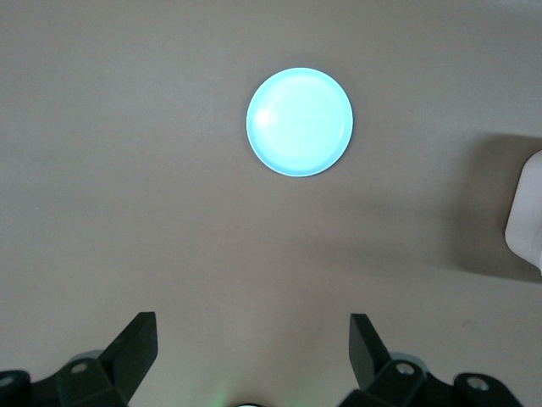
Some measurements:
shallower of the spot at 416,374 and the spot at 448,257 = The spot at 416,374.
the spot at 416,374 distance from the spot at 234,92 = 56.5 centimetres.
the spot at 465,96 camera depth = 56.3 centimetres.
